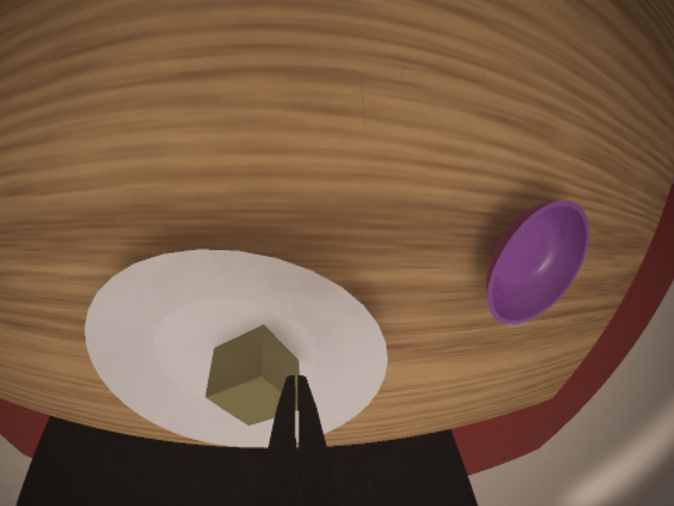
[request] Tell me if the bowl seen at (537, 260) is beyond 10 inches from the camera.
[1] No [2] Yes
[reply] 1
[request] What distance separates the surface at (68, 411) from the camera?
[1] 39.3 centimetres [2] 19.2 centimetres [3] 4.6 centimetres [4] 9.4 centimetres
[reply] 2
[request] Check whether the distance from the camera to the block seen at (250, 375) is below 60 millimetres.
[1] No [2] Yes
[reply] 1
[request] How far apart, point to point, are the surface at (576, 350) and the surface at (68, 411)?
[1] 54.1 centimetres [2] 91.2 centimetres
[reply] 1
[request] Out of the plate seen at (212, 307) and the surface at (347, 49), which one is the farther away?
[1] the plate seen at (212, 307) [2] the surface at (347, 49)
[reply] 1
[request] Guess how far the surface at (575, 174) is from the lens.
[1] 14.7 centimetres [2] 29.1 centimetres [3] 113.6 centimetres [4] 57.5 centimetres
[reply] 1
